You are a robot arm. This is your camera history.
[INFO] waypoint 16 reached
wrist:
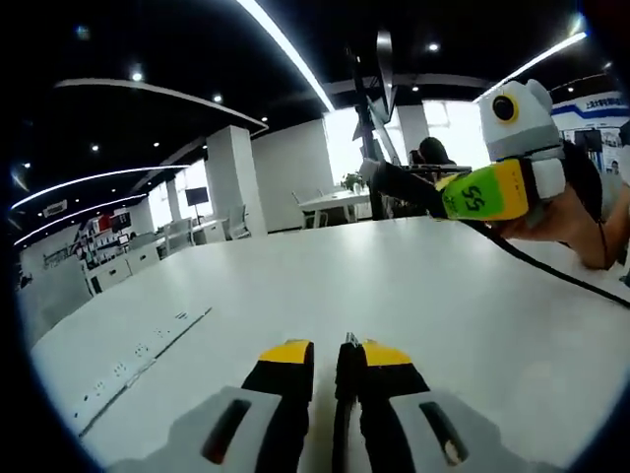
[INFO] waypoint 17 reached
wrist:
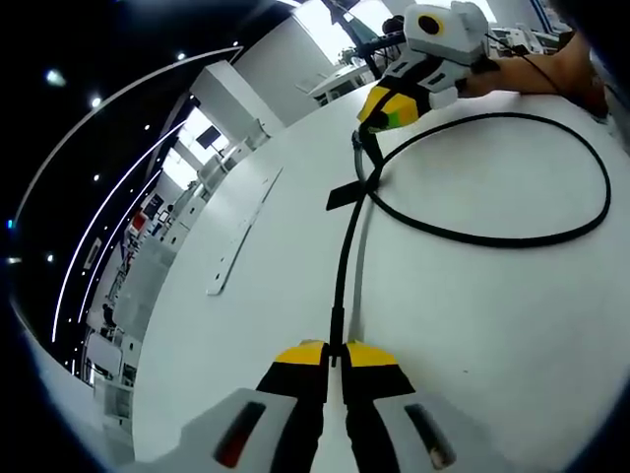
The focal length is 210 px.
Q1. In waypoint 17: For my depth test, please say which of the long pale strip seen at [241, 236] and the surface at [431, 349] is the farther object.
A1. long pale strip seen at [241, 236]

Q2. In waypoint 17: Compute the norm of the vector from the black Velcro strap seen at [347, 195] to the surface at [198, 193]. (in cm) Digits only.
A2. 256.2

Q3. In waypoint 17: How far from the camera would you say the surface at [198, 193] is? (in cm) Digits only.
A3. 211.9

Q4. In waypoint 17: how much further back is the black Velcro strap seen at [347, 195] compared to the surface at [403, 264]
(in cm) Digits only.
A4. 8.3

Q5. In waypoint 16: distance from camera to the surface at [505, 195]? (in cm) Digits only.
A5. 6.7

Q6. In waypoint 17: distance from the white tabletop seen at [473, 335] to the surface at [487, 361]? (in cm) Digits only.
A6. 1.8

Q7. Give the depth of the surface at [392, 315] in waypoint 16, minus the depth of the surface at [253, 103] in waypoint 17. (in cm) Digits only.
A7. -306.2

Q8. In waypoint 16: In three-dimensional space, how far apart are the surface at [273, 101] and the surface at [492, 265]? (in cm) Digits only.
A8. 433.0

